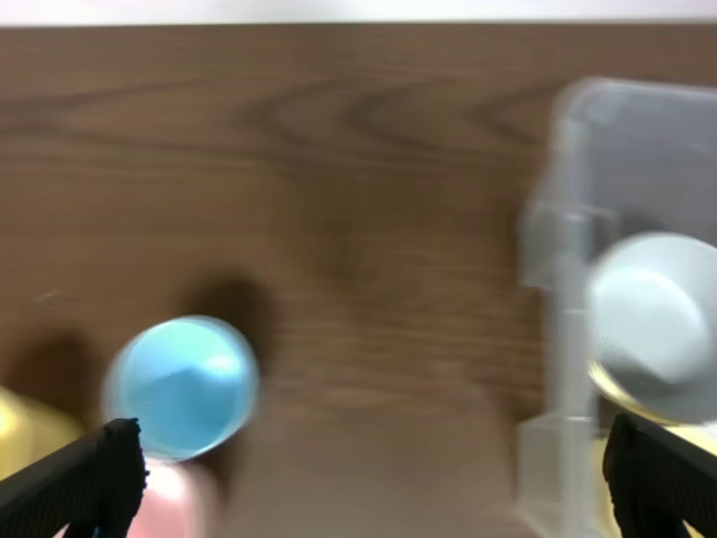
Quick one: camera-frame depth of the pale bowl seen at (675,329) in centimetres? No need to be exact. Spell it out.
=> Thirty-four centimetres
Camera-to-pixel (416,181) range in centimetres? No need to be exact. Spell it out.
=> Forty-one centimetres
